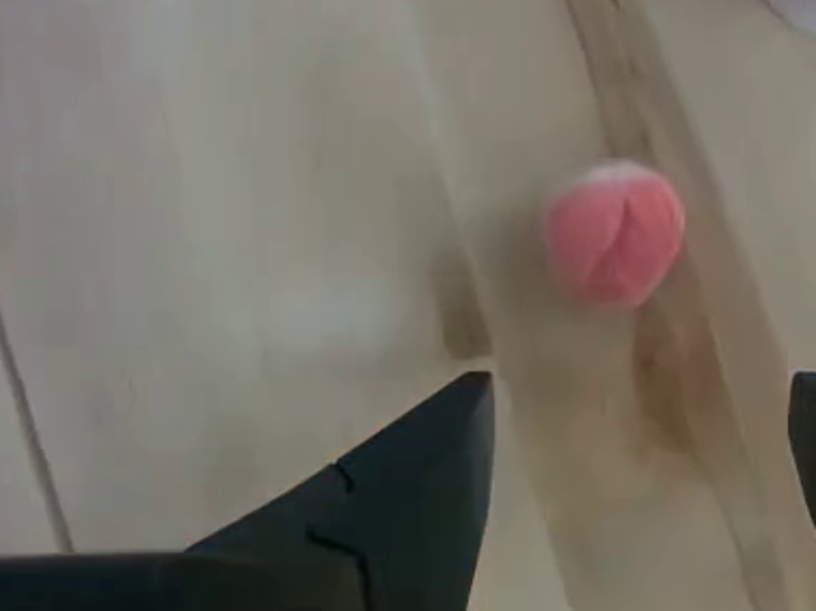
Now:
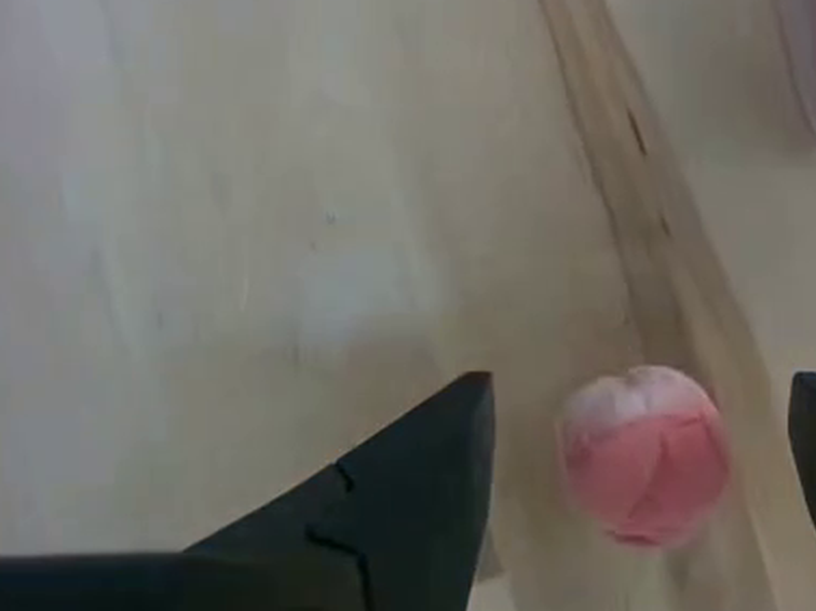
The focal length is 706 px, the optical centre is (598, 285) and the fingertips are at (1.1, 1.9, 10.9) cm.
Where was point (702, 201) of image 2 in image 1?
[663, 41]
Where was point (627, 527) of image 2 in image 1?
[597, 278]
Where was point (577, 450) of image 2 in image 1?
[554, 218]
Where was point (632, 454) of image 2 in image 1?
[599, 213]
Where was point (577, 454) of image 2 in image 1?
[554, 221]
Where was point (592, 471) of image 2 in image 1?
[566, 232]
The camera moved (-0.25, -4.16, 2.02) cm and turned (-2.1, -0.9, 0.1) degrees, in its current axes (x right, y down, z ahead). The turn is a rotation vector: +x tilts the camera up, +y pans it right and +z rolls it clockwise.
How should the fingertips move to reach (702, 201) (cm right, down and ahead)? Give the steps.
Match in image 1: (663, 41)
Lens distortion: small
With the camera's turn undone = (663, 41) rotated by (2.1, 0.9, -0.1) degrees = (675, 11)
Disparity in y = 11 − 201 = -190 px
Pixels from centre = 11 − 285 = -274 px
Depth = (focal length × move down − pixels from centre × move ahead) ÷ disparity = (706 × (-4.16) − (-274) × 2.02) ÷ (-190) = (-2936.96 − (-553.48)) ÷ (-190) = -2383.48 ÷ (-190) = 12.5 cm
Right of the camera = (x − centre x) × depth ÷ focal length = (702 − 598) × 12.5 ÷ 706 = 1.8 cm
Down from the camera = (y − centre y) × depth ÷ focal length = (201 − 285) × 12.5 ÷ 706 = -1.5 cm
Offset = (right, down, depth) − fingertips = (1.8, -1.5, 12.5) − (1.1, 1.9, 10.9) = (0.7, -3.4, 1.6) cm
Would closing now pinch that exact spot? no
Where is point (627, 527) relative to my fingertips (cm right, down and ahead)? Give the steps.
Match in image 1: (597, 278)
Lens distortion: small
With the camera's turn undone = (597, 278) rotated by (2.1, 0.9, -0.1) degrees = (608, 252)
Disparity in y = 252 − 527 = -275 px
Pixels from centre = 252 − 285 = -33 px
Depth = (focal length × move down − pixels from centre × move ahead) ÷ disparity = (706 × (-4.16) − (-33) × 2.02) ÷ (-275) = (-2936.96 − (-66.66)) ÷ (-275) = -2870.3 ÷ (-275) = 10.4 cm
Right of the camera = (x − centre x) × depth ÷ focal length = (627 − 598) × 10.4 ÷ 706 = 0.4 cm
Down from the camera = (y − centre y) × depth ÷ focal length = (527 − 285) × 10.4 ÷ 706 = 3.6 cm
Offset = (right, down, depth) − fingertips = (0.4, 3.6, 10.4) − (1.1, 1.9, 10.9) = (-0.7, 1.7, -0.5) cm
Would closing now pinch that exact spot? maybe
